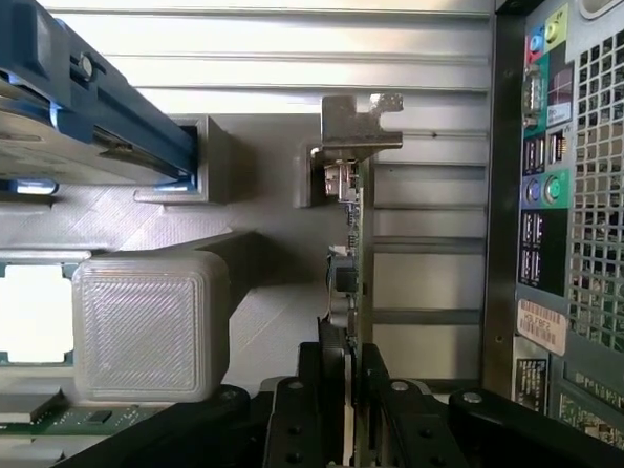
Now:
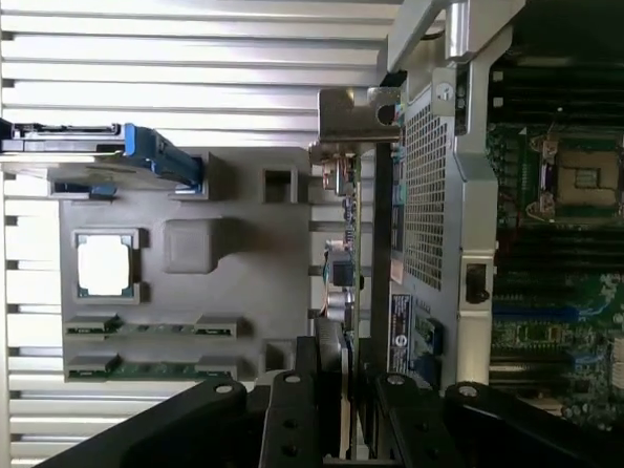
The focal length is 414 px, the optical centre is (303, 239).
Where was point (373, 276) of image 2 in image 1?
[487, 328]
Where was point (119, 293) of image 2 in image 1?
[59, 359]
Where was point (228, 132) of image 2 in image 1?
[241, 90]
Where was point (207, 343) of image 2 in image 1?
hidden
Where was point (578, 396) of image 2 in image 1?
out of view
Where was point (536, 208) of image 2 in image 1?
out of view
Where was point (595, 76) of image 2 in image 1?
out of view
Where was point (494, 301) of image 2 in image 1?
out of view
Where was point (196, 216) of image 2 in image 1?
[188, 230]
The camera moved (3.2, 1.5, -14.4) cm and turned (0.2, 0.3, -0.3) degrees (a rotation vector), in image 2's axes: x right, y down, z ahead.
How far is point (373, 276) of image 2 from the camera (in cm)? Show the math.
Same point in image 1: (487, 328)
Lens distortion: small
Without the rotation = (487, 328) rotated by (-0.2, -0.3, 0.3) degrees = (484, 330)
Shift in x = 484 - 373 = 111 px
Pixels from centre = 484 - 303 = 181 px
Depth = (focal length * move right - pixels from centre * move ahead) / shift = (414 * 3.2 - 181 * (-14.4)) / 111 = (1324.8 - (-2606.4)) / 111 = 3931.2 / 111 = 35.4 cm
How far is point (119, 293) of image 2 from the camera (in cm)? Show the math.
Same point in image 1: (59, 359)
Lens distortion: small
Without the rotation = (59, 359) rotated by (-0.2, -0.3, 0.3) degrees = (55, 360)
Shift in y = 360 - 293 = 67 px
Pixels from centre = 360 - 239 = 121 px
Depth = (focal length * move down - pixels from centre * move ahead) / shift = (414 * 1.5 - 121 * (-14.4)) / 67 = (621 - (-1742.4)) / 67 = 2363.4 / 67 = 35.3 cm
